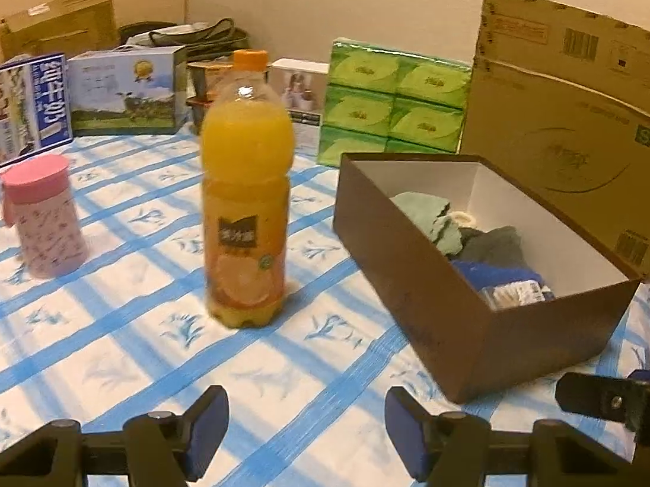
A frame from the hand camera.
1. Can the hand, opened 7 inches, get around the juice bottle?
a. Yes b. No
a
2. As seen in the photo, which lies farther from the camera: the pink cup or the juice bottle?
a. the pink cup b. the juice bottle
a
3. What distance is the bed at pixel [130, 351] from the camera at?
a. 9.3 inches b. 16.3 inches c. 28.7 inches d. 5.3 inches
b
